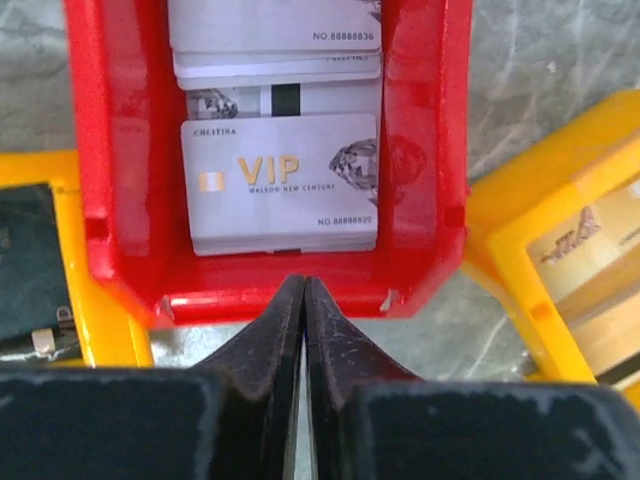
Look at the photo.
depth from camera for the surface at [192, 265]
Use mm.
Depth: 204 mm.
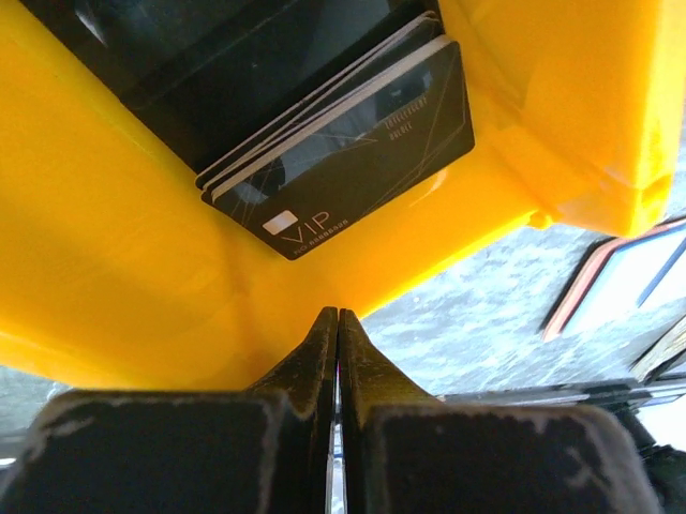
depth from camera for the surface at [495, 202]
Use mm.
Depth: 147 mm.
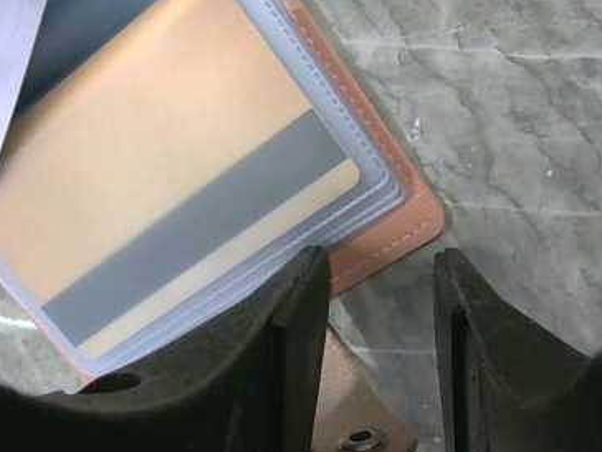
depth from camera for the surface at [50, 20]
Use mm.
Depth: 142 mm.
